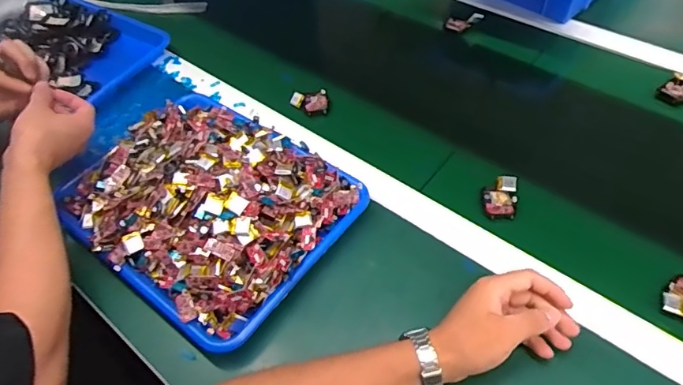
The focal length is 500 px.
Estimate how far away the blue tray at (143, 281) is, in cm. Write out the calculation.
Opposite edges: (77, 174), (254, 333)
Actual size ≈ 27.9 cm
Apparent size = √((254 − 77)² + (333 − 174)²) = 238 px
Distance = focal length × actual size ÷ apparent size = 500 × 27.9 ÷ 238 = 58.6 cm
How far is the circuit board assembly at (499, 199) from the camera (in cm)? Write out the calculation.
Opposite edges: (499, 175), (499, 218)
Actual size ≈ 5.0 cm
Apparent size = 218 − 175 = 43 px
Distance = focal length × actual size ÷ apparent size = 500 × 5.0 ÷ 43 = 58.1 cm
